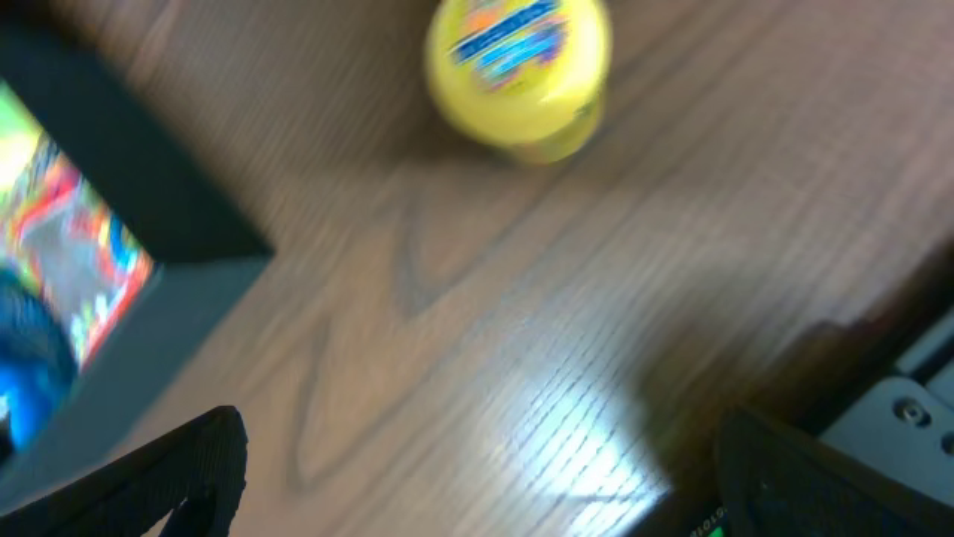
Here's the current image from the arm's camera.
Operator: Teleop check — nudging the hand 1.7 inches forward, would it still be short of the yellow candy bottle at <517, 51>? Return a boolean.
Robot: True
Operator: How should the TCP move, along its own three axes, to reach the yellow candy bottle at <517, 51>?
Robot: Move the gripper 0.013 metres right, 0.070 metres up and 0.086 metres forward.
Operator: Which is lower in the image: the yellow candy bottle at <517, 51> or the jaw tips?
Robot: The jaw tips are lower in the image.
